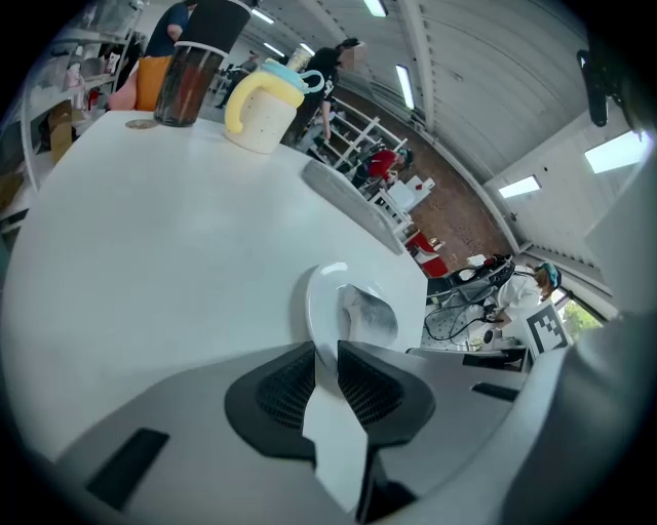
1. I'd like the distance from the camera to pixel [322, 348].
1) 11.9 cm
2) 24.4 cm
1)
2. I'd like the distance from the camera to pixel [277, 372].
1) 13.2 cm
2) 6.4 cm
2)
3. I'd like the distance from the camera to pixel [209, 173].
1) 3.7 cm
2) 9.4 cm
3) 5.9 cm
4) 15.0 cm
4)
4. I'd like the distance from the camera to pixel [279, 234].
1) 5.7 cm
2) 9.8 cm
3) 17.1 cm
3)
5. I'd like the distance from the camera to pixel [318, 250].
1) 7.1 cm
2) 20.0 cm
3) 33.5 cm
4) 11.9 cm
2)
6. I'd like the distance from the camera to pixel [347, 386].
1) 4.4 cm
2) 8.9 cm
2)
